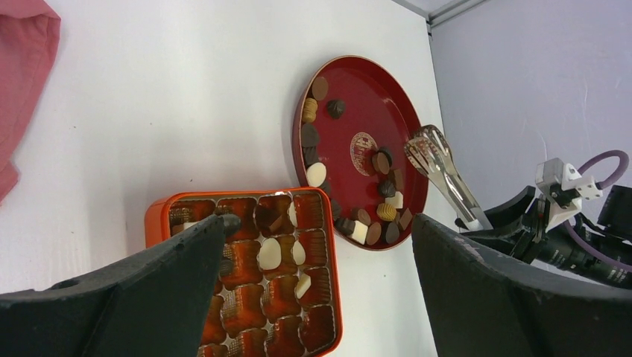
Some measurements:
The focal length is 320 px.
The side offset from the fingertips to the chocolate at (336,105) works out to 2.6 centimeters right.
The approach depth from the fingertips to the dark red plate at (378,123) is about 34.2 centimeters.
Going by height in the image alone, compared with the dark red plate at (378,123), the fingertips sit lower.
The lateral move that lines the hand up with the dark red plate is 10.2 centimeters right.
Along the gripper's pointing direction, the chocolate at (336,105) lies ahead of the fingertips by 29.6 centimeters.
